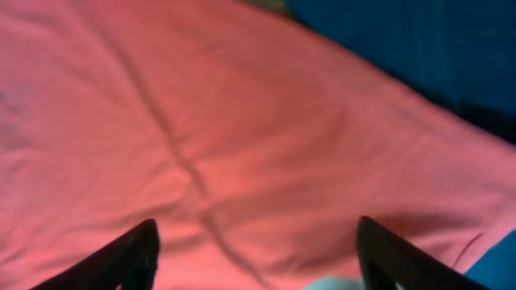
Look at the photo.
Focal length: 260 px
forward reach from fingertips to the navy garment seen at column 439, row 43 (centimetres): 17.0
lateral move to align with the navy garment seen at column 439, row 43 (centimetres; positive means right): 15.9
Image vertical correction to aim the gripper at the navy garment seen at column 439, row 43: up
